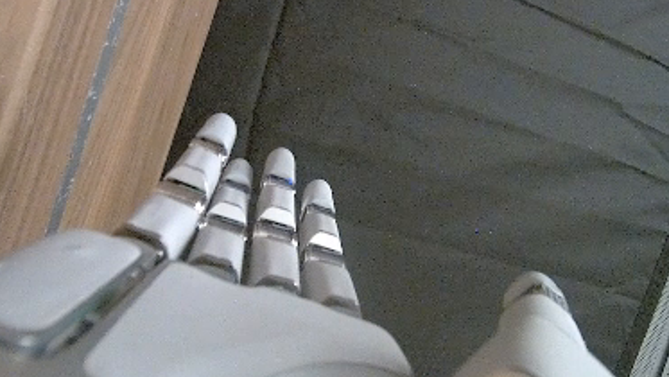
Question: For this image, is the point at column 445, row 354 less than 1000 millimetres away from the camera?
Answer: Yes.

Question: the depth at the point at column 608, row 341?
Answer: ~725 millimetres.

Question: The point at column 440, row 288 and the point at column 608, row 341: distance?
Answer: ~347 millimetres.

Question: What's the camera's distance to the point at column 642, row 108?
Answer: ~679 millimetres.

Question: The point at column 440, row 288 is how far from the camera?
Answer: ~658 millimetres.

